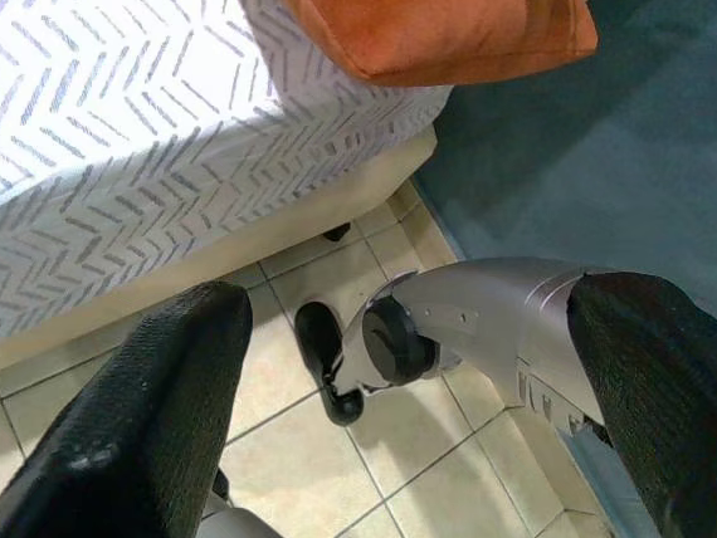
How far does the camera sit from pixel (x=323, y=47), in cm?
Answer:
Around 30.4 cm.
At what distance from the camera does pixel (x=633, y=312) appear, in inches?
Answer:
Around 3.1 in.
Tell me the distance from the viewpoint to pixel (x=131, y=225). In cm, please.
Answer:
Around 41.1 cm.
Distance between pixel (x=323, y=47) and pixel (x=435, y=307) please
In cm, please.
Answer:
Around 20.9 cm.
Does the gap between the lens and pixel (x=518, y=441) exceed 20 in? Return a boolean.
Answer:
True
